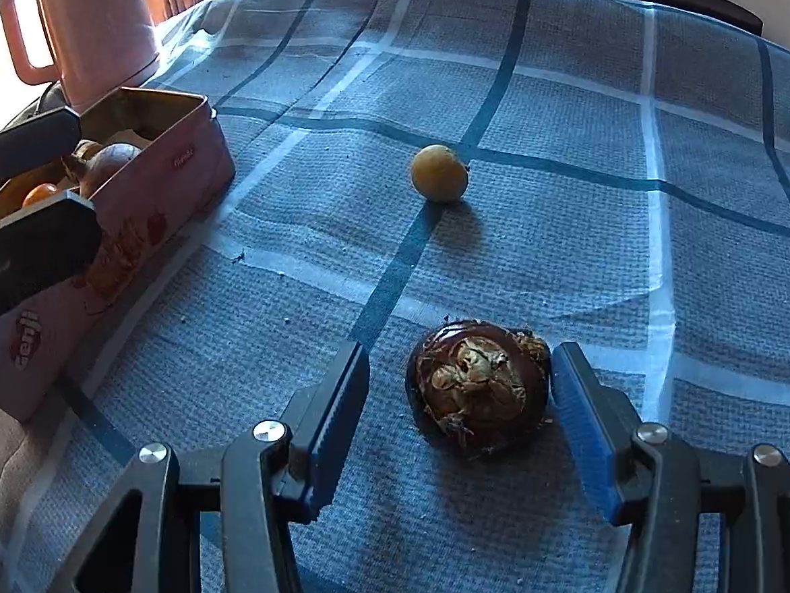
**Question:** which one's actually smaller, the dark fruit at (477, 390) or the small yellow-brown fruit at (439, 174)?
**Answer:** the small yellow-brown fruit

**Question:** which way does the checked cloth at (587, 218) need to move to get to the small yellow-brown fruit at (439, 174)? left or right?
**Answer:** left

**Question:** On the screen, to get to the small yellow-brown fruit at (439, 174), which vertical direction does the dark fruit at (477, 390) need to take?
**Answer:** up

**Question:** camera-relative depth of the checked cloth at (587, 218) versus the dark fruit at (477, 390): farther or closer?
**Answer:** farther

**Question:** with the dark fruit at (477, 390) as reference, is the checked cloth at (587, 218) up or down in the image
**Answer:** up

